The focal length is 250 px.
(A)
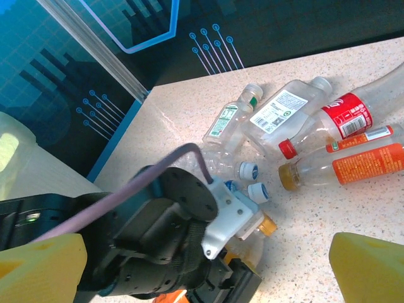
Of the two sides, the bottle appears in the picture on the right.
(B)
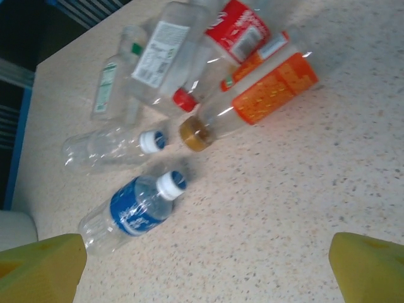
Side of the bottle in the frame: left.
